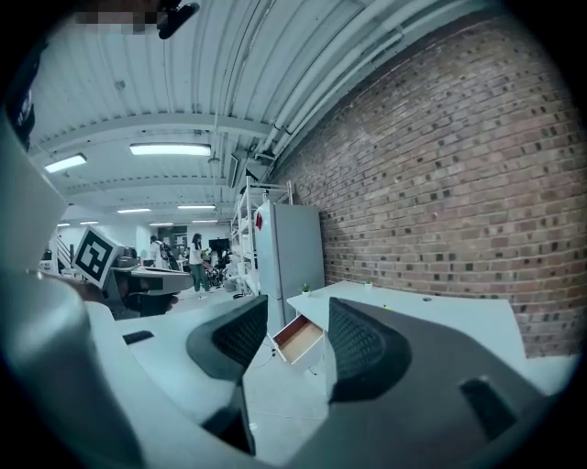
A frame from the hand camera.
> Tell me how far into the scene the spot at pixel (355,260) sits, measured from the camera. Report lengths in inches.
43.5 in
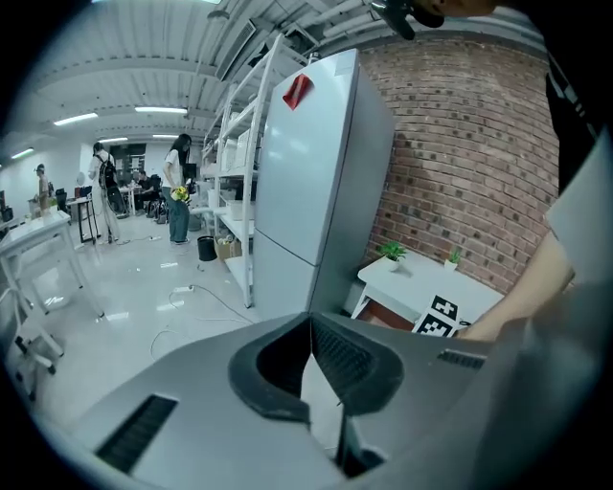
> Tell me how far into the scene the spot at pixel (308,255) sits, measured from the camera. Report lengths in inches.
21.0 in
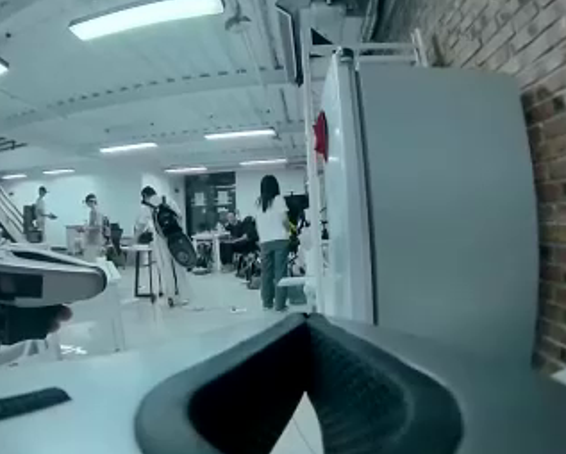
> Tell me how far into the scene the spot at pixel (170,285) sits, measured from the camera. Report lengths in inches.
138.2 in
